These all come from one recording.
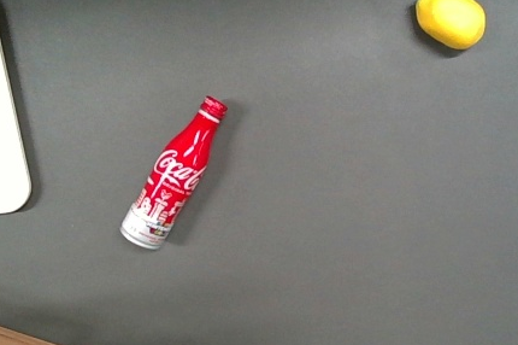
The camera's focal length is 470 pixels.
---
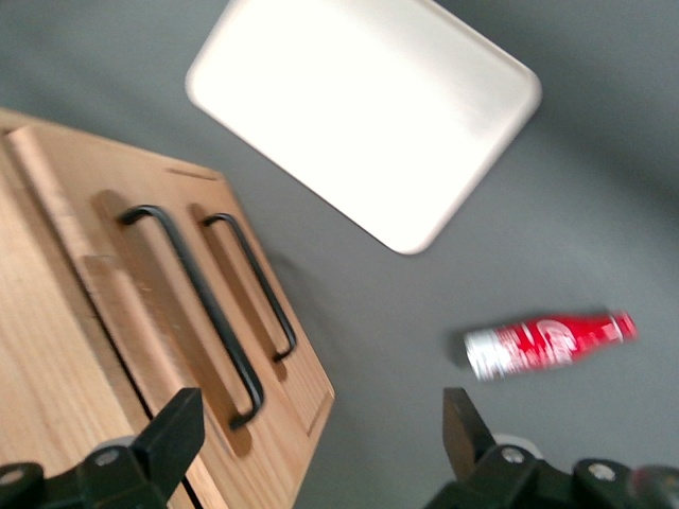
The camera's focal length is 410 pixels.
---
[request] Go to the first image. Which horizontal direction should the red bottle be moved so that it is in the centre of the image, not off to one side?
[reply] right
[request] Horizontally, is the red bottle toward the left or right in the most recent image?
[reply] right
